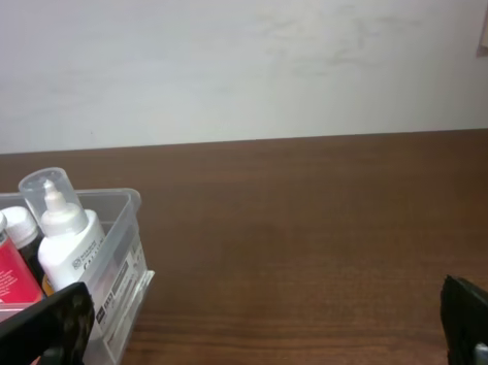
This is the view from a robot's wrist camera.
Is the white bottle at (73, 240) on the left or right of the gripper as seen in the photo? left
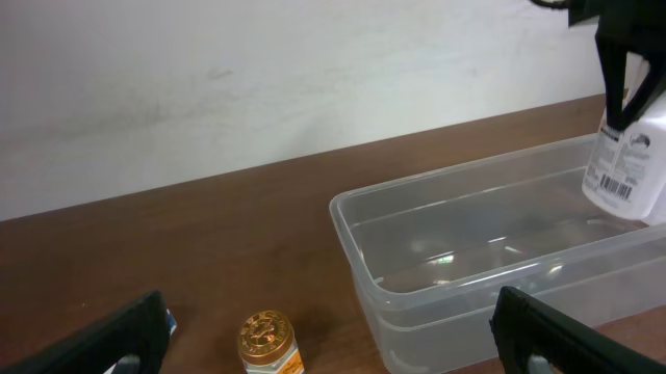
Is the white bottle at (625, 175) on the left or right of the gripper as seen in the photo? right
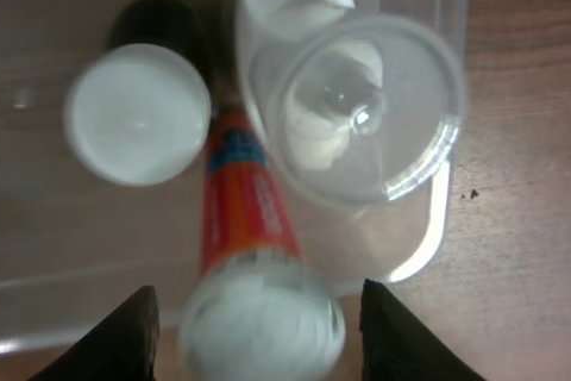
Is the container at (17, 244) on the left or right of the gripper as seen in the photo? left
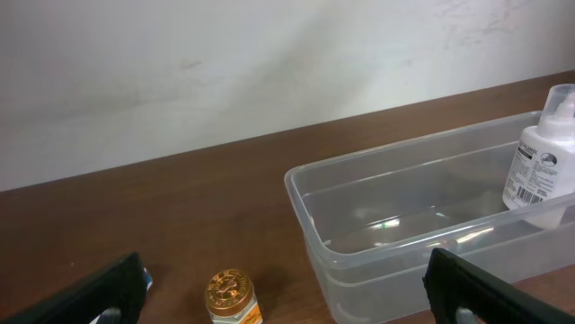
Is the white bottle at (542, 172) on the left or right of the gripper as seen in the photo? right
